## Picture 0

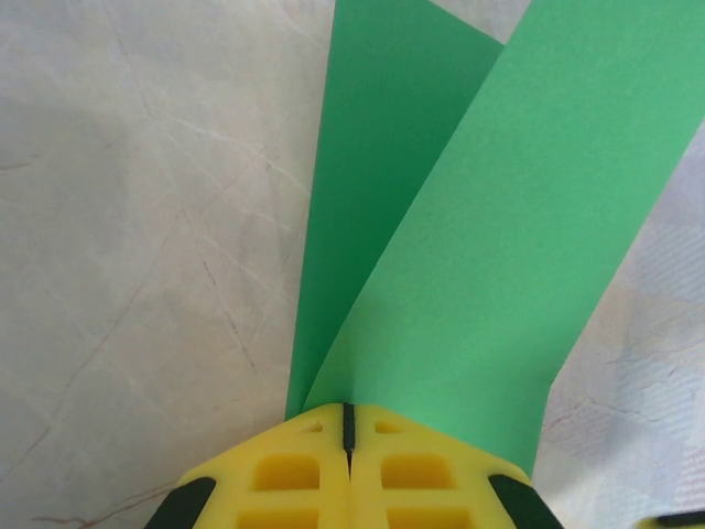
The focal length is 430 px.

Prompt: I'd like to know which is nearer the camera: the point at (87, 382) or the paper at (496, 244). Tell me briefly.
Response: The point at (87, 382), I think.

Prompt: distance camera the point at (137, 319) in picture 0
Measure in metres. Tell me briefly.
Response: Estimated at 0.067 m.

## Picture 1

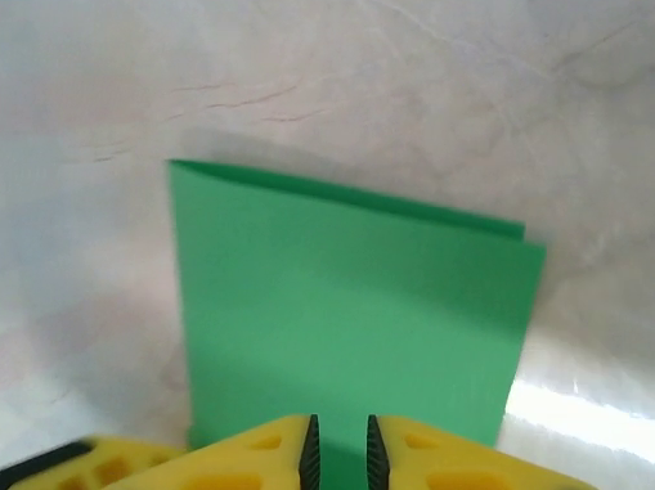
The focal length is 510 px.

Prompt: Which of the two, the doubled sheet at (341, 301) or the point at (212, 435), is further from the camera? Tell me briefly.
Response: The point at (212, 435) is farther.

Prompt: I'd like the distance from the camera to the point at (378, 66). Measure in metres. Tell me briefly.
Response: About 0.108 m from the camera.

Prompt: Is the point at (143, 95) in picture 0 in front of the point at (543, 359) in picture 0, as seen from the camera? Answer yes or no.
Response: Yes

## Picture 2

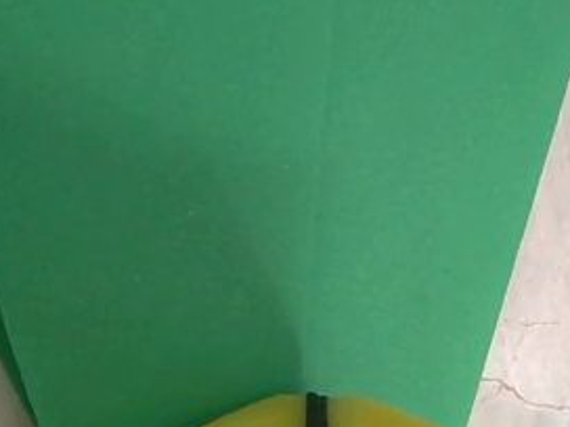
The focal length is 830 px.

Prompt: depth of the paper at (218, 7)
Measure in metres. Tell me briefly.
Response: 0.081 m from the camera.

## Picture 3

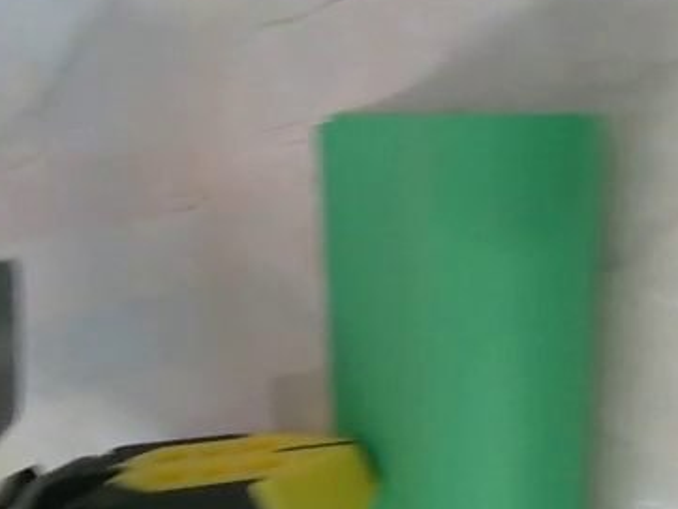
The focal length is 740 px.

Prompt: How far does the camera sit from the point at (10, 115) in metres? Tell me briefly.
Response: 0.308 m.

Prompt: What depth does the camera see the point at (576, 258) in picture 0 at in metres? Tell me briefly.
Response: The depth is 0.139 m.

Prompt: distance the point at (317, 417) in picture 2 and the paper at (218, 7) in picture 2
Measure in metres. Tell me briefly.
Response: Just about 0.042 m.

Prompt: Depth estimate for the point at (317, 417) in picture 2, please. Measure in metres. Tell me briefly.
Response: About 0.084 m.

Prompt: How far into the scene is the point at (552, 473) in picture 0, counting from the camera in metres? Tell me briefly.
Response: I'd say 0.161 m.

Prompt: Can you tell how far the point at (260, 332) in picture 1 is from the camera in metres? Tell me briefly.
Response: Roughly 0.148 m.

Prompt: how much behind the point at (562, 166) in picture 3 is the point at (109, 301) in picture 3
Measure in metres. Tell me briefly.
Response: About 0.131 m.

